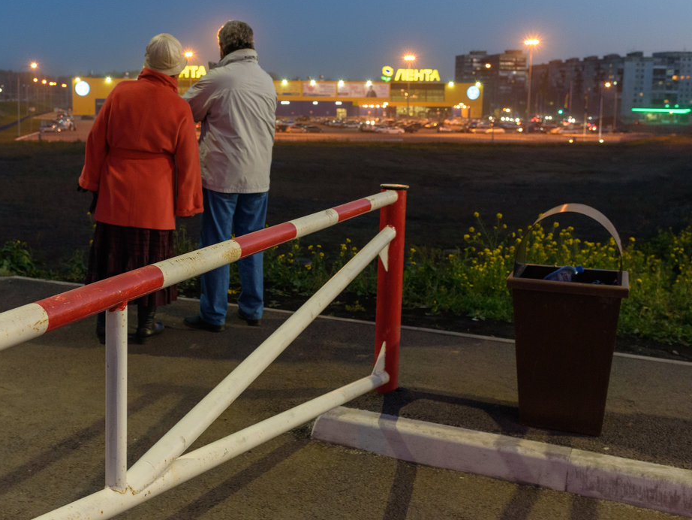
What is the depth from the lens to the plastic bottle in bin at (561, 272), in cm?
384.0
